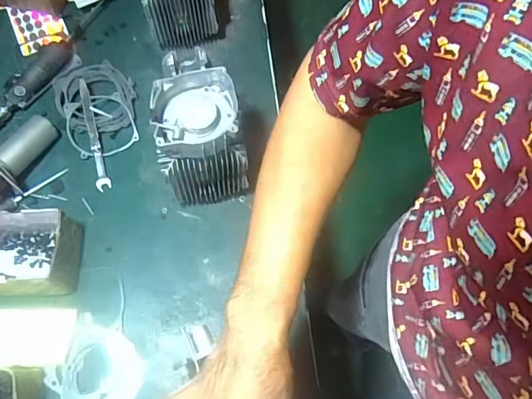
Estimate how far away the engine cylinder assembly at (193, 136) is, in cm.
68.8
